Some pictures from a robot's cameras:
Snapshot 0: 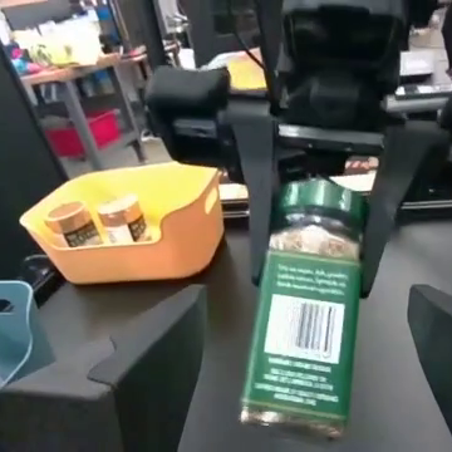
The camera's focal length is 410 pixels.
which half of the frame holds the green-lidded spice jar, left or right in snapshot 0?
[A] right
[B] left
[A] right
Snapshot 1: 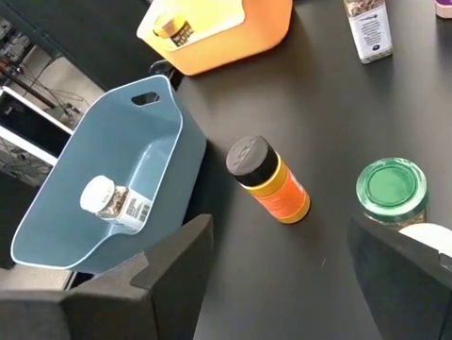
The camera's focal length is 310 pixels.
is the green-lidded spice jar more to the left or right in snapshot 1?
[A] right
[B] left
[A] right
